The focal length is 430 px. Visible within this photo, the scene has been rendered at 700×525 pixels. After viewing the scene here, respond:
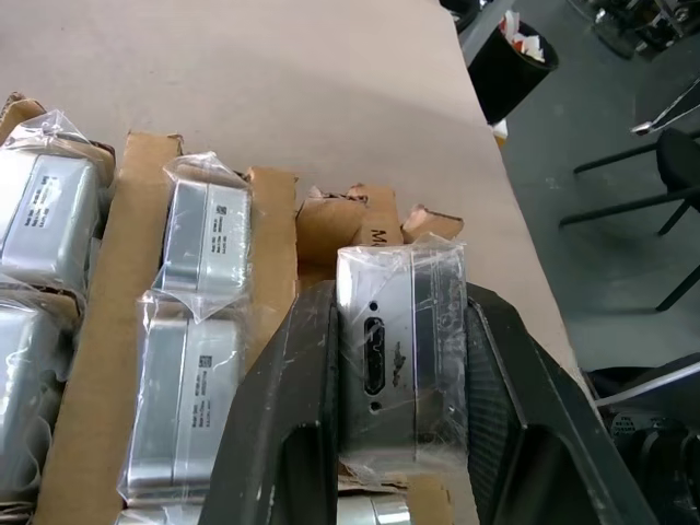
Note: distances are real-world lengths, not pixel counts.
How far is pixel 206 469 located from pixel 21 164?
0.095 meters

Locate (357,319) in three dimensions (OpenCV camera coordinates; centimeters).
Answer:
(0.1, 1.0, 7.9)

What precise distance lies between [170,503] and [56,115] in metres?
0.121

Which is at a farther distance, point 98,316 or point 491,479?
point 98,316

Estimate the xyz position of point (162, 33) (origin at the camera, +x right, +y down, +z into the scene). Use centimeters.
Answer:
(-10.4, -12.7, 23.5)

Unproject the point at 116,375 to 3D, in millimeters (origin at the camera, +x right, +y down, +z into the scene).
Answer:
(-59, 28, 108)

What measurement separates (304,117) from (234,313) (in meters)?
0.164

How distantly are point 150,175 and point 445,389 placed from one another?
0.118 meters

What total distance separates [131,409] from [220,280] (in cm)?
3.8

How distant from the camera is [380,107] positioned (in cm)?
28.1

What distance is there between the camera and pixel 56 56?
200mm

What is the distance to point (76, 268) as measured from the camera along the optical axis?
0.368 feet

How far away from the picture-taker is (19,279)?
10.2cm

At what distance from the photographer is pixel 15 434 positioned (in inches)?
3.45

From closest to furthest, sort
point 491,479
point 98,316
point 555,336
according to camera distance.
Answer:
point 491,479, point 98,316, point 555,336

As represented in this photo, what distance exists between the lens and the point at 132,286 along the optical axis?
0.121m

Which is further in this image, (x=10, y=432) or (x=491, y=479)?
(x=10, y=432)

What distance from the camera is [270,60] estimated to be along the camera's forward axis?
0.261m

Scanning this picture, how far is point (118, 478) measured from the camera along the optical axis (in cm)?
9.5

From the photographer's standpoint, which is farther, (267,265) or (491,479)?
(267,265)

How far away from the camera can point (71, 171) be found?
0.119m

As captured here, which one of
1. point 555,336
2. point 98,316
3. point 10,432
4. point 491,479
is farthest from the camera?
point 555,336

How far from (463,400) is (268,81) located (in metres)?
0.230
